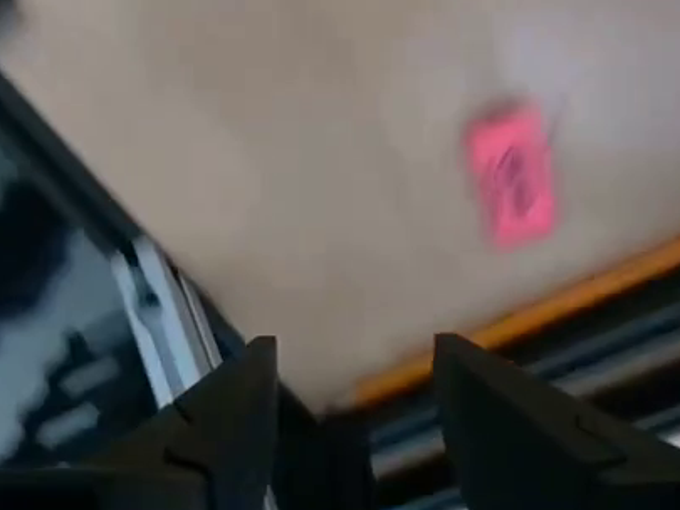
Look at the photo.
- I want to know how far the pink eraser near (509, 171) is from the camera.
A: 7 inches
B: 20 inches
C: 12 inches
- A
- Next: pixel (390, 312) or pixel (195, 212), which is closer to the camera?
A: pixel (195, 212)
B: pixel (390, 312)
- A
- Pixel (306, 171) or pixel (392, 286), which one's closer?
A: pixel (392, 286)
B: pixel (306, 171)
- B
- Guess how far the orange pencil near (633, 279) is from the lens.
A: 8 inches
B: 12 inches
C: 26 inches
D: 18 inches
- A
